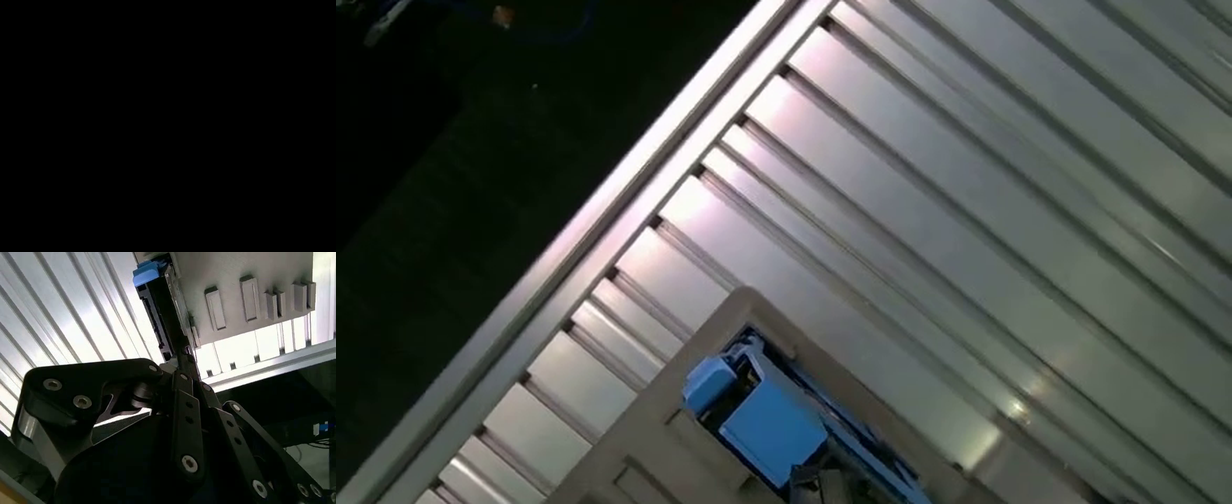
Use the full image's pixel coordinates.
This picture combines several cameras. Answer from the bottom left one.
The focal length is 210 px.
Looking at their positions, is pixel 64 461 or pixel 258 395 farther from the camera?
pixel 258 395

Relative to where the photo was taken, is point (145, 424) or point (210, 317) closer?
point (145, 424)

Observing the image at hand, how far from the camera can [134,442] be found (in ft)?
0.24

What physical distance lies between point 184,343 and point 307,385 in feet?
3.99

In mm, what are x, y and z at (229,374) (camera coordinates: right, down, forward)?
(105, -5, 354)

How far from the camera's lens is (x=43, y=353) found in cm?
34.3

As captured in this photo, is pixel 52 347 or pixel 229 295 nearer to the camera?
pixel 229 295

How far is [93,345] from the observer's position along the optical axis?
0.33m

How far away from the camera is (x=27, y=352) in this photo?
34.1cm

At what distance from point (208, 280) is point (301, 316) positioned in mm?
144

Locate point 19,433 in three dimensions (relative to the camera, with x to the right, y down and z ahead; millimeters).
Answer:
(-58, 22, 81)

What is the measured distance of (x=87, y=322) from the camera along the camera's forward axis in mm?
313

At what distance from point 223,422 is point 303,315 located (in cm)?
28.0

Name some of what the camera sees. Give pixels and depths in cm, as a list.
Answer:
- disk [158,310]: 14.8 cm

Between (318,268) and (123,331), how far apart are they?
0.902ft

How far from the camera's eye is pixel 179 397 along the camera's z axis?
0.314ft

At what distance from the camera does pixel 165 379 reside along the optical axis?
12.0 centimetres

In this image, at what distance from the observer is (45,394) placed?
0.231ft
